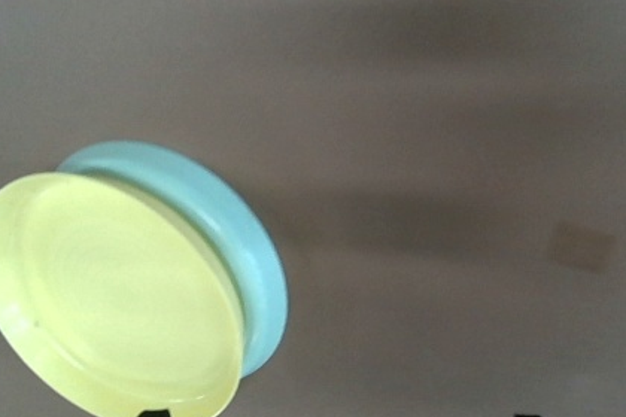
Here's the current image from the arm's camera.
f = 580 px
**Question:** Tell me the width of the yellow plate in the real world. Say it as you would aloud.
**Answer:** seventeen centimetres

